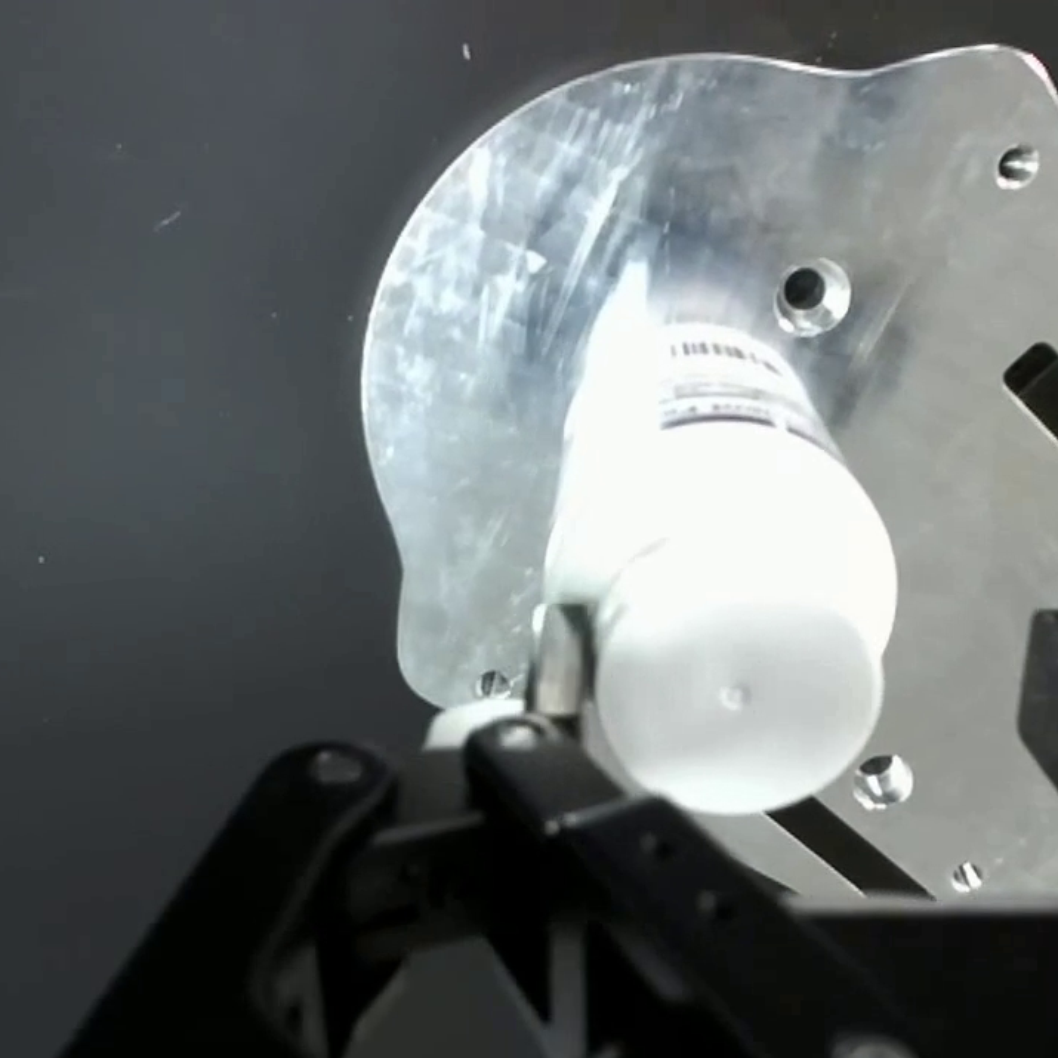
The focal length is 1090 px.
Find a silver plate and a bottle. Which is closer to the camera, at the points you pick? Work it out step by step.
Silver plate: at (725, 167), depth ≈ 21.5 cm
Bottle: at (719, 545), depth ≈ 14.7 cm
Compare the depths: 14.7 < 21.5
Closer: bottle
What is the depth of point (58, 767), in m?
0.29
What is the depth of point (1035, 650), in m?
0.16
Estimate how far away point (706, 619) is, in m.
0.14
